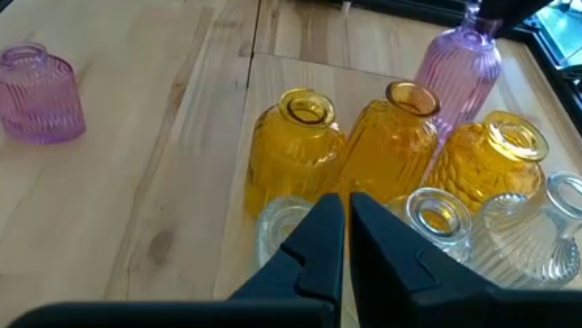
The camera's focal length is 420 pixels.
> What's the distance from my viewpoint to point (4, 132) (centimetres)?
Close to 37.8 cm.
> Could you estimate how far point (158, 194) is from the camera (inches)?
I'd say 14.5 in.
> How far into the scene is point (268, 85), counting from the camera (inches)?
I'd estimate 16.4 in.
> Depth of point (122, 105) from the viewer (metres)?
Estimated at 0.426 m.
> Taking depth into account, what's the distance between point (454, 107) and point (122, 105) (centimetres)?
approx 31.3 cm
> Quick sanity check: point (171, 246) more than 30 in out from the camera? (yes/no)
no
